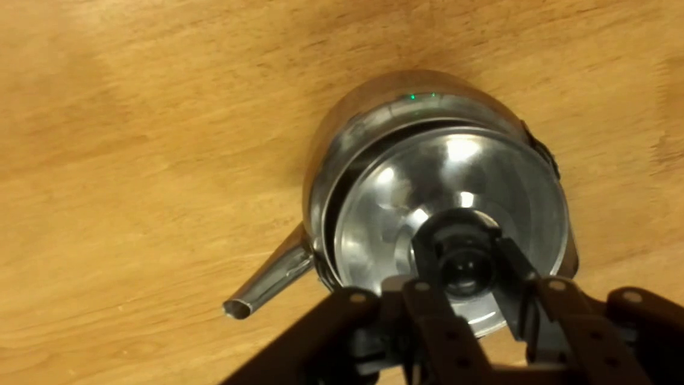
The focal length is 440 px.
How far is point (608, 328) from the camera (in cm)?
10.0
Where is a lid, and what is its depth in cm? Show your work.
Position in the image: (453, 167)
Edge pixels: (338, 218), (562, 193)
Size in the image = sqrt((562 - 338)^2 + (218 - 193)^2) = 225 px
True size: about 8.8 cm
Distance = focal length * true size / size in the image = 440 * 8.8 / 225 = 17.2 cm
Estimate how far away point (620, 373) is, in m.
0.085
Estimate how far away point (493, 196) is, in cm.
17.0
